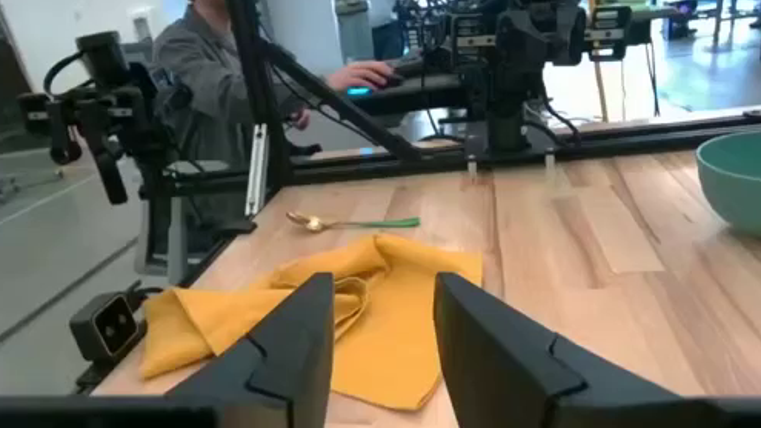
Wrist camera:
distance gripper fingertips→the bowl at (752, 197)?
43.9 cm

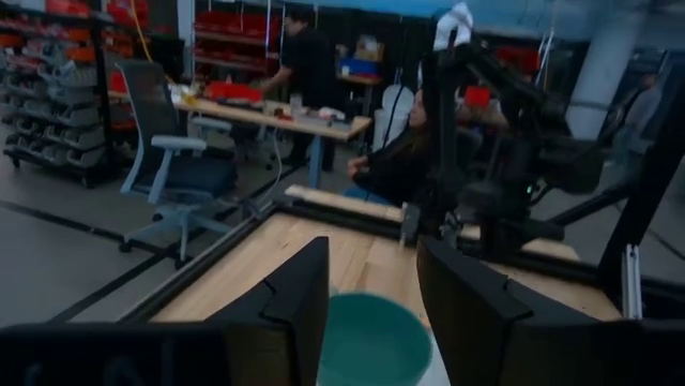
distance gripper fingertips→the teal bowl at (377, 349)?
39.0 cm

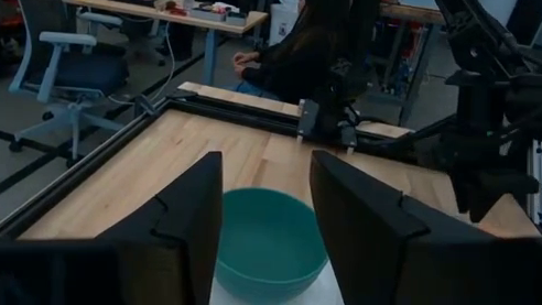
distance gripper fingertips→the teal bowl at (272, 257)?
37.8 cm

